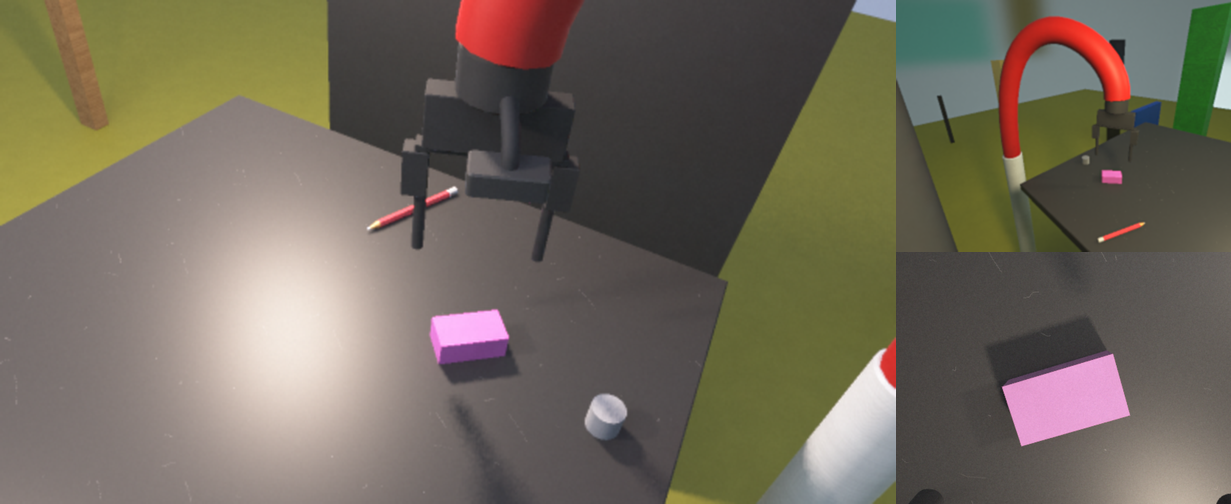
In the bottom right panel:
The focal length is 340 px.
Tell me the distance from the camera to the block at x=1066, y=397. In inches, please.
8.0 in.
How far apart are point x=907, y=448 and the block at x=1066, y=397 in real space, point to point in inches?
4.8 in.
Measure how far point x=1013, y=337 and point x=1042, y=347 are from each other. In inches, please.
0.8 in.
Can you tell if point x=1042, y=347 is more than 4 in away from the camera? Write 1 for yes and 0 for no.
1
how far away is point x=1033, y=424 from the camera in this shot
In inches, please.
8.1 in.
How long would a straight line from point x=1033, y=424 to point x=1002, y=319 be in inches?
2.9 in.
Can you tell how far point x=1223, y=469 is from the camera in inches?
9.5 in.
